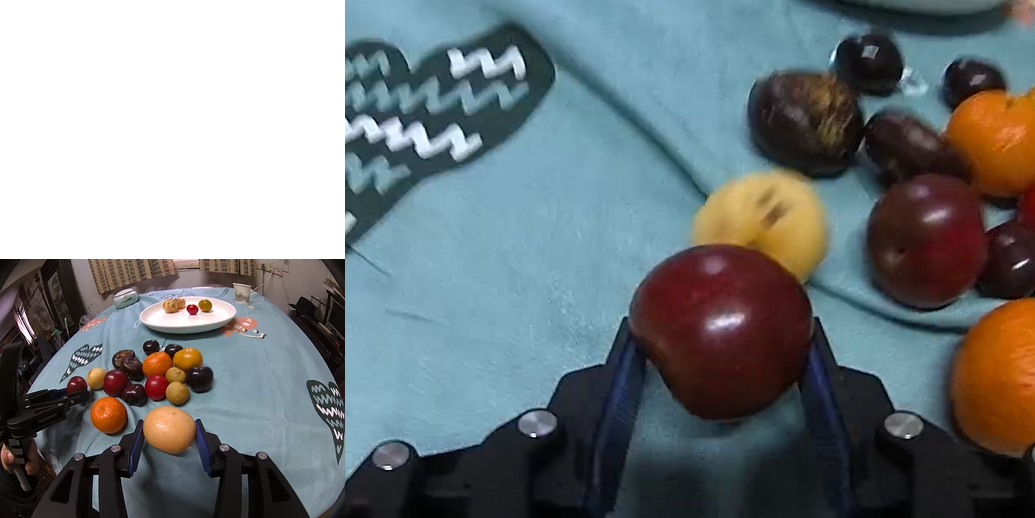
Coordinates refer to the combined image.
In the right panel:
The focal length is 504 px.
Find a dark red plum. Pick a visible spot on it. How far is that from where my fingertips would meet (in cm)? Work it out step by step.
Where the fingertips would meet: at (717, 332), depth ≈ 13.1 cm
Dark red plum: at (721, 330), depth ≈ 9.7 cm
Ahead = object depth − fingertip depth = 9.7 − 13.1 = -3.4 cm
Right of the fingertips ≈ 0.1 cm
Down from the fingertips ≈ -0.9 cm
Total distance = √(ahead² + right² + down²) = √((-3.4)² + 0.1² + (-0.9)²) = 3.5 cm
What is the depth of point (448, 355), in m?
0.129
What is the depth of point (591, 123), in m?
0.190
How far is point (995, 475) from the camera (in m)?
0.065
